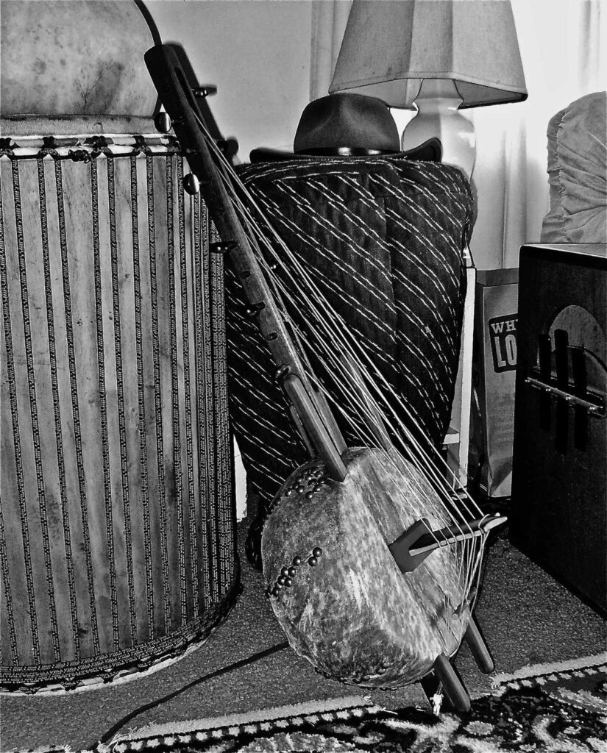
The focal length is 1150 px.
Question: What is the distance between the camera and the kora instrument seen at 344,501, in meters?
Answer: 1.72

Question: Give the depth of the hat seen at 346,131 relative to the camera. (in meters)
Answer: 2.13

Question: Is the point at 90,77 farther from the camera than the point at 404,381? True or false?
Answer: false

